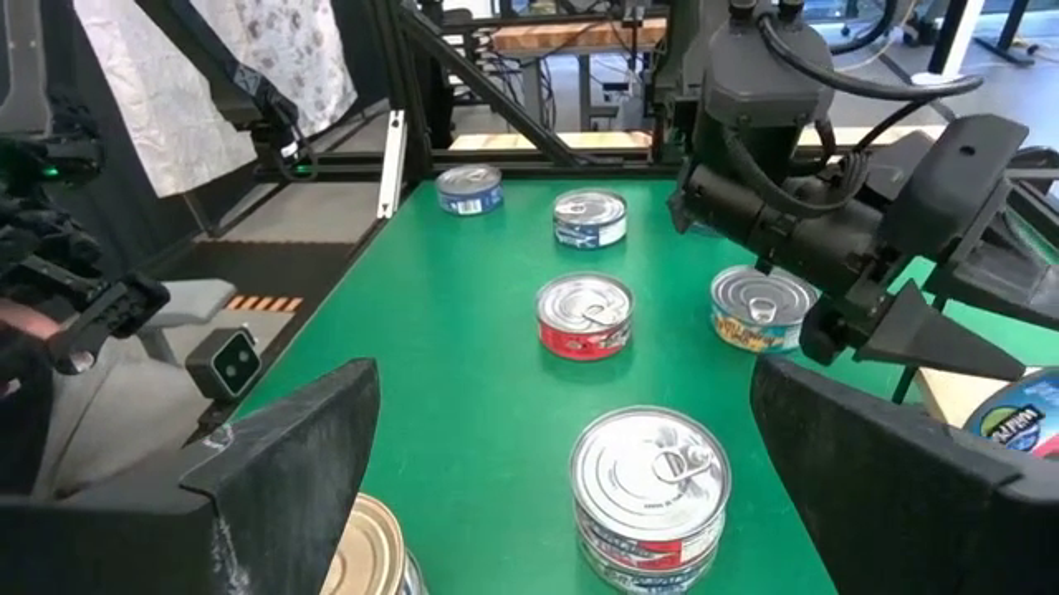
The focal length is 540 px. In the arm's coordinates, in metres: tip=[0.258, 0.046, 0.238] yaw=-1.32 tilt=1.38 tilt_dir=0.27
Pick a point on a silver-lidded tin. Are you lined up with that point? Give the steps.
Silver-lidded tin: pixel (649, 461)
Spot straight below the gripper: below the image
Error right in the image ≈ 0.043 m
Error up in the image ≈ 0.123 m
Image right, in the arm's axes = (cos(yaw), sin(yaw)) = (cos(-1.32), sin(-1.32)) = (0.248, -0.969)
Image up, in the arm's axes = (-sin(yaw), cos(yaw)) = (0.969, 0.248)
Move = error right * image right + error up * image up = 0.043 * (0.248, -0.969) + 0.123 * (0.969, 0.248) = (0.130, -0.011) m
Target = tip + move = (0.258, 0.046) + (0.130, -0.011) = (0.388, 0.035) m
Distance to move = sqrt(0.130^2 + (-0.011)^2) = 0.130 m
Lined up (within 0.02 m)? 0.130 >= 0.02, so no
